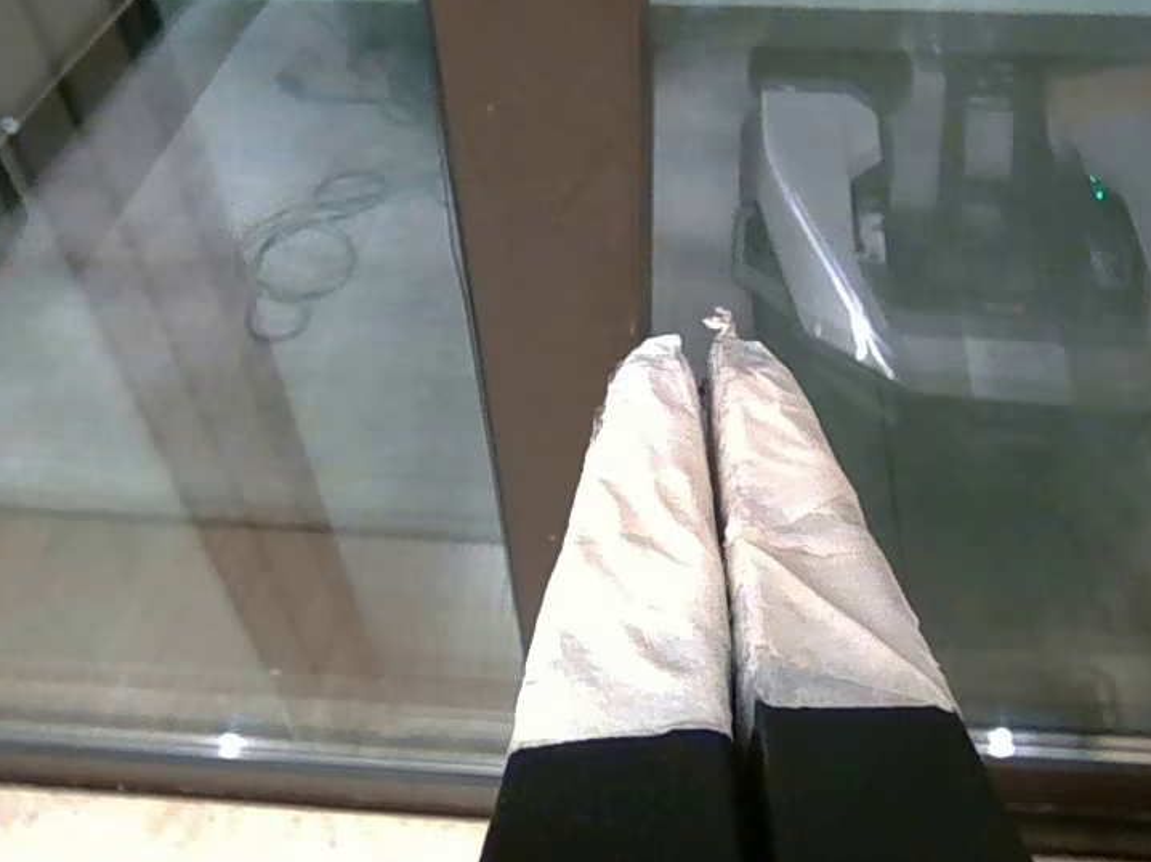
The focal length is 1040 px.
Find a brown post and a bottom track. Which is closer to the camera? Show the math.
Brown post: pixel (541, 162), depth: about 46.7 cm
Bottom track: pixel (58, 765), depth: about 102.9 cm
Depths: 46.7 < 102.9
Closer: brown post
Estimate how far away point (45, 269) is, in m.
0.61
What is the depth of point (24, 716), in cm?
105.1
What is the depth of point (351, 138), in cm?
52.1
